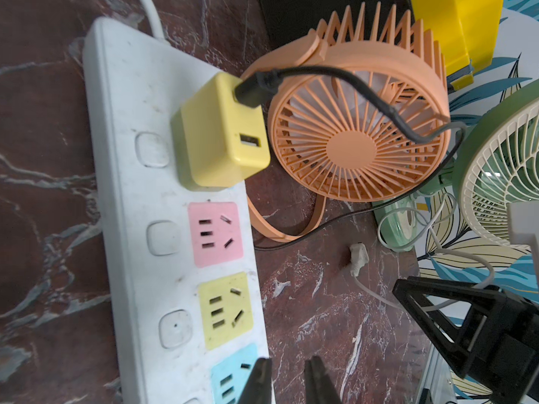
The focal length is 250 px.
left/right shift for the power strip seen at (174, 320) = 5.6 cm left
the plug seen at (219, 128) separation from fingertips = 9.5 cm
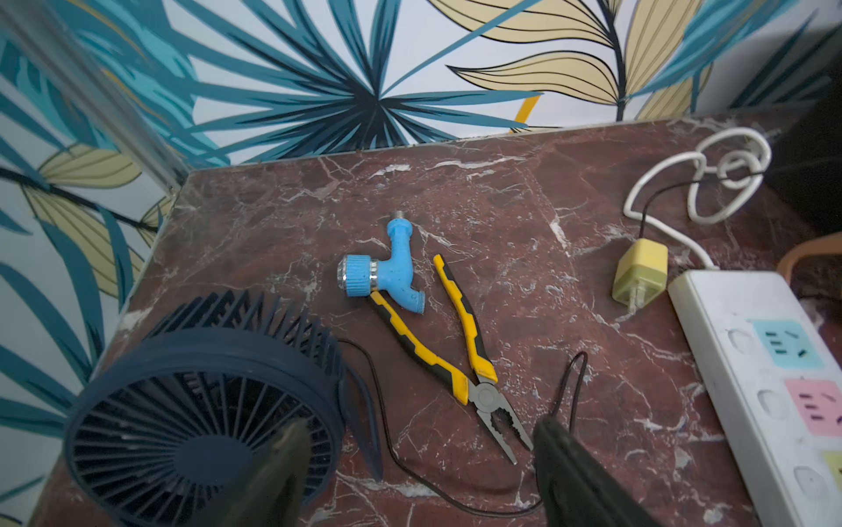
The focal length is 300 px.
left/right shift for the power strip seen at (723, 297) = 25.4 cm right
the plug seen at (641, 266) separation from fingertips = 25.1 cm
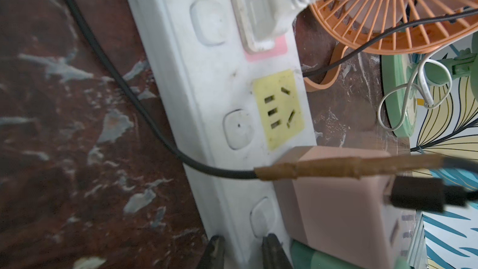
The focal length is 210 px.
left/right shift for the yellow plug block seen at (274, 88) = 1.7 cm right
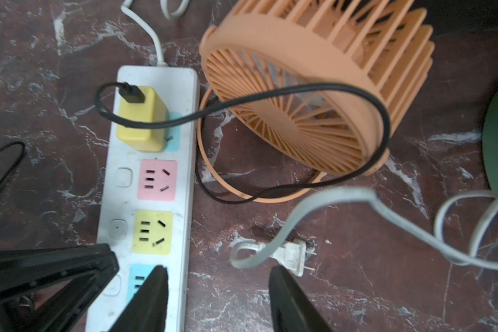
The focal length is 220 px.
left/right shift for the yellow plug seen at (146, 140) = 5.4 cm left
